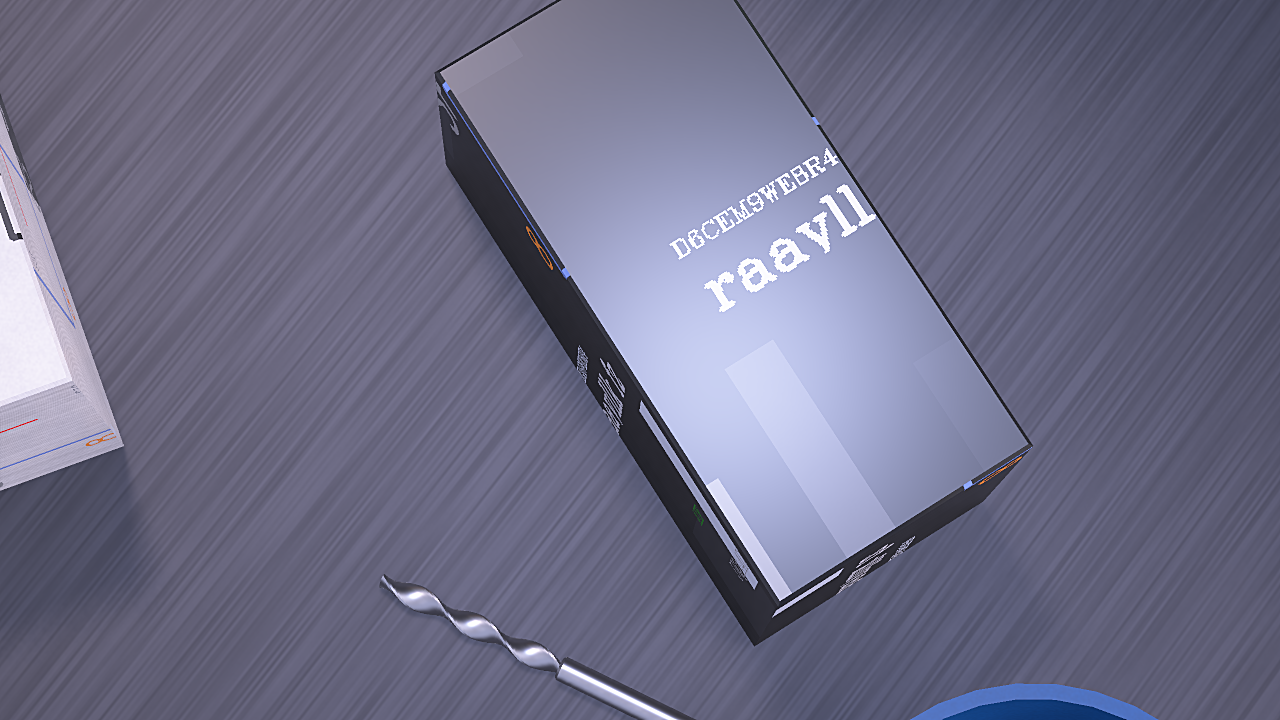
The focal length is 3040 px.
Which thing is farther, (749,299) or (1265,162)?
(1265,162)

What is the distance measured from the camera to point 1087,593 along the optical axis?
663 millimetres

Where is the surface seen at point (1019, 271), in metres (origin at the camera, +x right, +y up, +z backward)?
(0.085, 0.020, -0.677)

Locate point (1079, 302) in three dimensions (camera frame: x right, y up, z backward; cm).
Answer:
(9.8, 1.3, -67.6)

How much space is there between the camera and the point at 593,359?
0.633 m

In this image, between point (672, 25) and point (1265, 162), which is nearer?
point (672, 25)

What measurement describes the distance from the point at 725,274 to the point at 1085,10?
5.40 inches

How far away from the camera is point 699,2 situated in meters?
0.612

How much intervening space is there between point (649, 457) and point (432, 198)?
0.272 ft

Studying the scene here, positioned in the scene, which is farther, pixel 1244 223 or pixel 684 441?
pixel 1244 223

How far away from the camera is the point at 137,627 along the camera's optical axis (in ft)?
2.149

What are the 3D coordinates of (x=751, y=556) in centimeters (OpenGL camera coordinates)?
(2.2, -3.8, -59.0)

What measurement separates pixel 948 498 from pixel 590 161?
97 millimetres

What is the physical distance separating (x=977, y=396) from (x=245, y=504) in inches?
6.56

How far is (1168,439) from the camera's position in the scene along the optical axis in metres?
0.670

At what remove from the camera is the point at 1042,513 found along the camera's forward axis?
666 mm

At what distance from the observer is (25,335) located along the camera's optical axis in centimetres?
59.1

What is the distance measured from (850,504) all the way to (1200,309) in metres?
0.125

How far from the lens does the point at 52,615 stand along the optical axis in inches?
25.79

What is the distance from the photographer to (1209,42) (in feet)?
2.261

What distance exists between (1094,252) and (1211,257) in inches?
1.03
